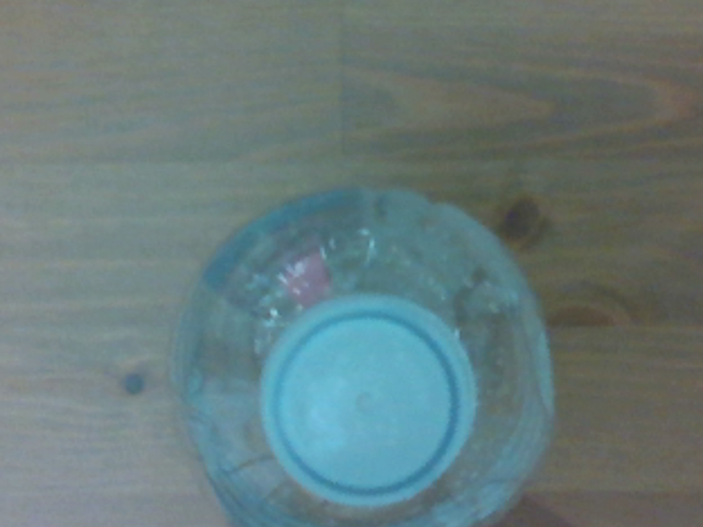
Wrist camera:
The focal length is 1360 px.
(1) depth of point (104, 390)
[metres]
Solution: 0.372 metres
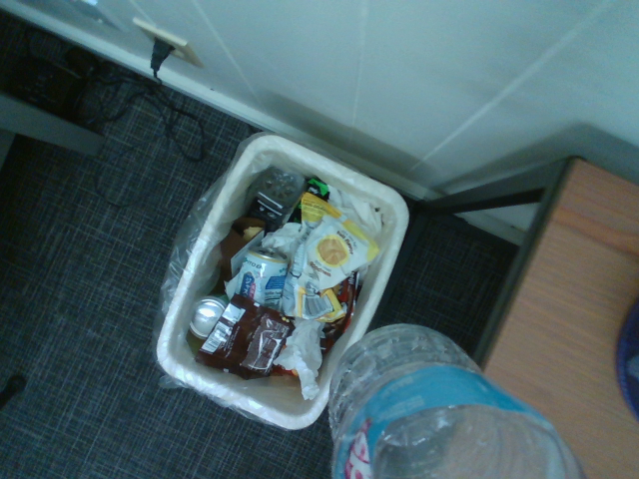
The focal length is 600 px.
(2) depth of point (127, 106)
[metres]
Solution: 1.060 metres
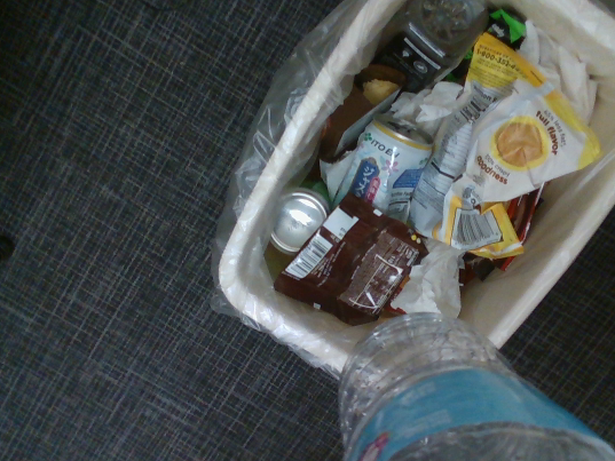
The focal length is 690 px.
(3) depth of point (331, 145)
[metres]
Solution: 0.581 metres
